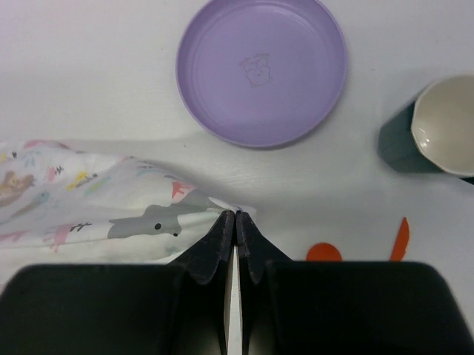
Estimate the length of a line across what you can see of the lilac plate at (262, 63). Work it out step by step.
Actual span ≈ 20.0 cm
Edge pixels: (177, 73), (345, 73)
Apparent span = 345 - 177 = 168 px
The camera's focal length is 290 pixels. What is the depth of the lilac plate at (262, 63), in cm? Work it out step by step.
Depth = focal length * actual span / apparent span = 290 * 20.0 / 168 = 34.5 cm
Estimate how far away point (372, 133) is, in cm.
34.0
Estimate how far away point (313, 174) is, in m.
0.34
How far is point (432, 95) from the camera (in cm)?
23.6
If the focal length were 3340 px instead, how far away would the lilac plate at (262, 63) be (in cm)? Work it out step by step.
Depth = focal length * actual span / apparent span = 3340 * 20.0 / 168 = 397.6 cm
